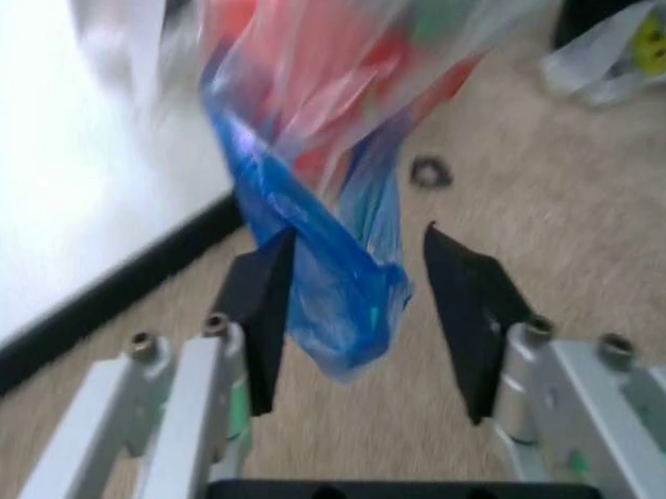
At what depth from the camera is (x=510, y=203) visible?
0.50 meters

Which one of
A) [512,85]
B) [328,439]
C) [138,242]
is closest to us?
[328,439]

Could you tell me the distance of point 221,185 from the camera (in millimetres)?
479

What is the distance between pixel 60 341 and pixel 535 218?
62.4 centimetres

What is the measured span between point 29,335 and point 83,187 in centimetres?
15.0

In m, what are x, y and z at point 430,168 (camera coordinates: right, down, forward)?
(0.157, -0.097, 0.556)

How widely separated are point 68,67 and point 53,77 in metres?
0.01

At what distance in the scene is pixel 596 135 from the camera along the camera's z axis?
0.55m

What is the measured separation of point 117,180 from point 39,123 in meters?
0.08

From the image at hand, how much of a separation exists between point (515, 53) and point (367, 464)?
0.71 meters

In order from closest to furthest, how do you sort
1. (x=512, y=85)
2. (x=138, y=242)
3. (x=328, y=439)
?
1. (x=328, y=439)
2. (x=138, y=242)
3. (x=512, y=85)

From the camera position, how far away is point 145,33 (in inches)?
12.43

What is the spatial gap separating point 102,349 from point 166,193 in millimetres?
165

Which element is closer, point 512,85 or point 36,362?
point 36,362

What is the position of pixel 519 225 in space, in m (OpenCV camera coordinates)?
(0.256, -0.025, 0.471)

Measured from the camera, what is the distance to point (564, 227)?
0.46 m

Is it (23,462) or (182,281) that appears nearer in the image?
(23,462)

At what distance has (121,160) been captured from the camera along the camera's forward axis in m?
0.39

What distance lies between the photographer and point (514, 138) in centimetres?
57.5

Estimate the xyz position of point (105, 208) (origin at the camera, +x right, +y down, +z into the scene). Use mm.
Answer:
(-262, -36, 398)

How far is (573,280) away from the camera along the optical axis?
0.41 metres

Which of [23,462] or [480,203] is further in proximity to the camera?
[480,203]

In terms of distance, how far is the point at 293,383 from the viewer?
1.240ft
